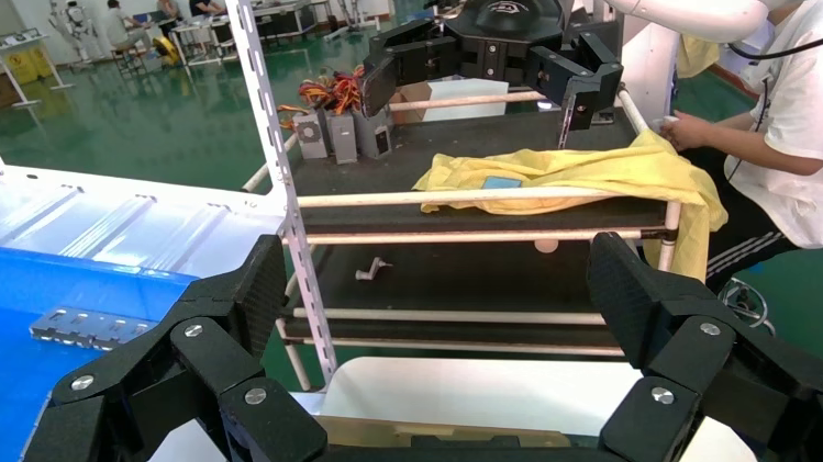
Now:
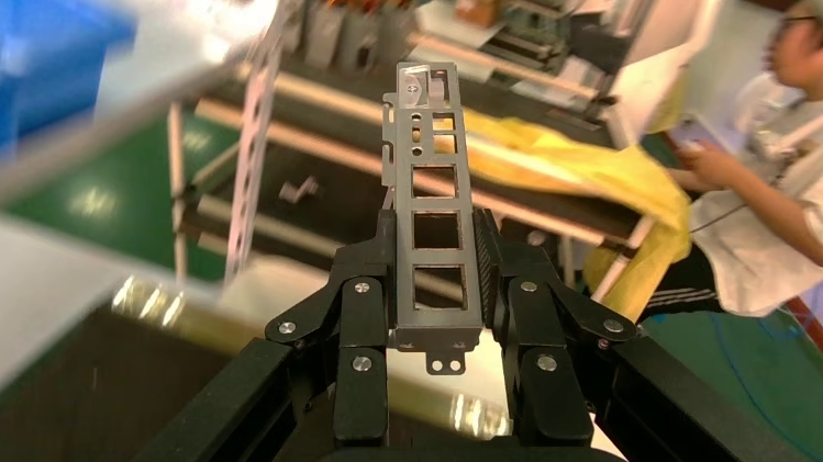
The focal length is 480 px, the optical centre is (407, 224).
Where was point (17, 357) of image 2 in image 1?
out of view
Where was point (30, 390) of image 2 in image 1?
out of view
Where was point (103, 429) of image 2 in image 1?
out of view
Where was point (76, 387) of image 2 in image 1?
out of view
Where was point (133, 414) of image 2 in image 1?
out of view
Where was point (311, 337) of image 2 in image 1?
on the gripper
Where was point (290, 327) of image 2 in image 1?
on the gripper
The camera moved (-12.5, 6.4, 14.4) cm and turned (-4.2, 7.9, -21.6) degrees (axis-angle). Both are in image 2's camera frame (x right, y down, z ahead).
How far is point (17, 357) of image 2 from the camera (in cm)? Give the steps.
Same point in image 1: out of view, so can't triangulate
Depth ≈ 47.5 cm
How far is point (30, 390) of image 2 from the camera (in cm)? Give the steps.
Same point in image 1: out of view, so can't triangulate
Depth ≈ 39.9 cm
